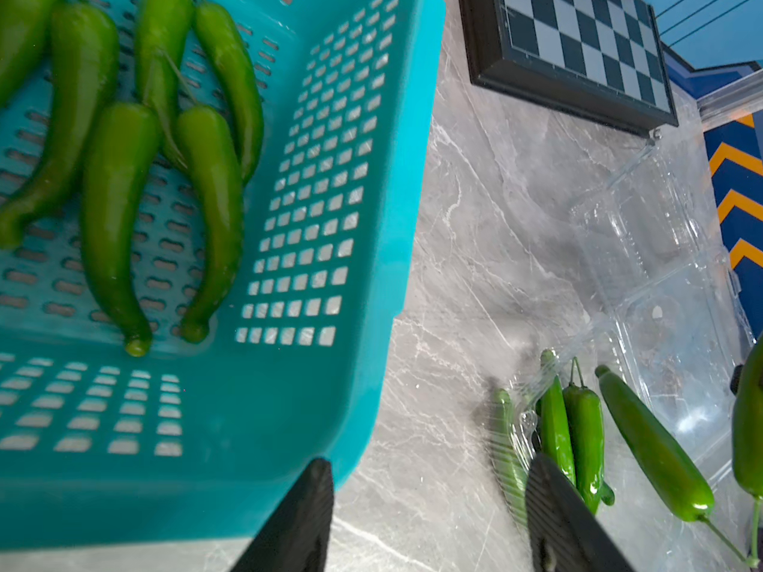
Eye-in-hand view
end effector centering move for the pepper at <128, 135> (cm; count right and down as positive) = -13, -5
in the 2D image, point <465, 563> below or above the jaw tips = below
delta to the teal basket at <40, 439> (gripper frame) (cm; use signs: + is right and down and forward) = -10, 0, 1
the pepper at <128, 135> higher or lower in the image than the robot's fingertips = higher
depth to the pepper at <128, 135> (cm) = 17
